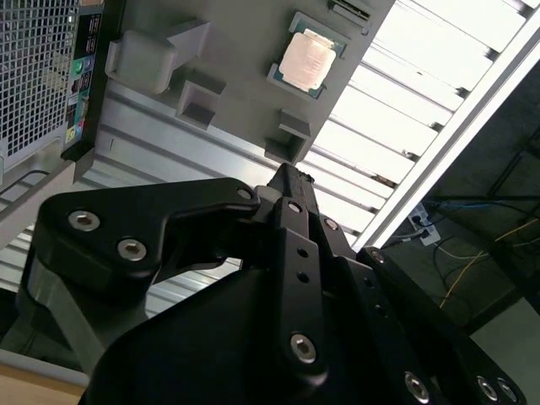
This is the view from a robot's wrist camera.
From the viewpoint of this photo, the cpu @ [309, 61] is 30.4 centimetres away.
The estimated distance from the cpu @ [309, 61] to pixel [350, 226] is 21.3 centimetres.
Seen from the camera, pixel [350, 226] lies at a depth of 42.7 centimetres.
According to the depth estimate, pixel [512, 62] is 31.7 centimetres from the camera.
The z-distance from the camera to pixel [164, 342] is 6.0 centimetres.
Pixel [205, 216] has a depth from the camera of 9.6 centimetres.
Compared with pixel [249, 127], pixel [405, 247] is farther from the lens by 111.3 centimetres.
